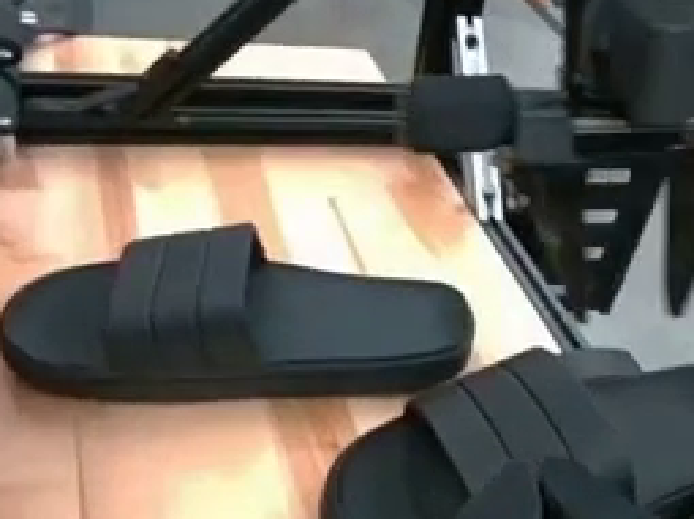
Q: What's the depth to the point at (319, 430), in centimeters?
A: 45.4 cm.
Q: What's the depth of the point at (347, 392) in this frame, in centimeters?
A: 47.4 cm.
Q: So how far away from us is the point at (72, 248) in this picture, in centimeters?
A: 56.2 cm.
